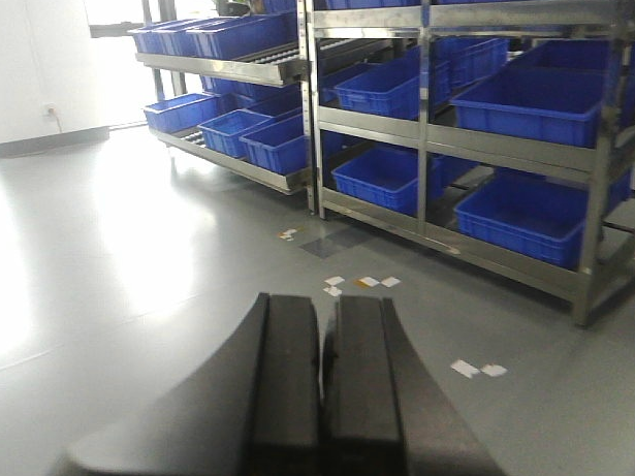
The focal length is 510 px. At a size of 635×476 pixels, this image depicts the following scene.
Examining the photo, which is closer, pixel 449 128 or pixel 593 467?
pixel 593 467

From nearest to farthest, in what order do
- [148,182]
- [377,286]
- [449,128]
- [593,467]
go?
[593,467] < [449,128] < [377,286] < [148,182]

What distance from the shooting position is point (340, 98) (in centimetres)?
221.6

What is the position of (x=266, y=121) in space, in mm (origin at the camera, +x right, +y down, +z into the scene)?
(-296, -683, 2963)

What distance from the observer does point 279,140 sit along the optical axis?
2830 mm

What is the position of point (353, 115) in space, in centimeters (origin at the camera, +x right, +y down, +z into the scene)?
(15.1, -51.4, 212.3)

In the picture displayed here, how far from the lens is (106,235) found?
8.227ft

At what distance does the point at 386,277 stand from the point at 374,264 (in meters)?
0.111

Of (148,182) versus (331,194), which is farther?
(148,182)

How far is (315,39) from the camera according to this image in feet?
6.982

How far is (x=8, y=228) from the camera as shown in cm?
265.8

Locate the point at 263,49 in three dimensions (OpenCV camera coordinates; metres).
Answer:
(-0.292, -1.028, 2.750)

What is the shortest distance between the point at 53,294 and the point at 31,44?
2.832 metres

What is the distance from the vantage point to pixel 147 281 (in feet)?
6.858

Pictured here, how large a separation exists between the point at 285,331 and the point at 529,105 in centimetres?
211.7

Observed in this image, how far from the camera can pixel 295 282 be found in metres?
2.109

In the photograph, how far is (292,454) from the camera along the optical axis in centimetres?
7.4

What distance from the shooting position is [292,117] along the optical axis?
9.393ft

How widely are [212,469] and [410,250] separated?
7.326 ft

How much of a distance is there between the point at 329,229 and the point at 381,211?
0.376m

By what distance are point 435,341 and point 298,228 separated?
3.395 feet

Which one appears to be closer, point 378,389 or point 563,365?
point 378,389

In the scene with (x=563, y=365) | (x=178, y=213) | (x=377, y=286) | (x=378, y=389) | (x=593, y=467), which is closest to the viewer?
(x=378, y=389)
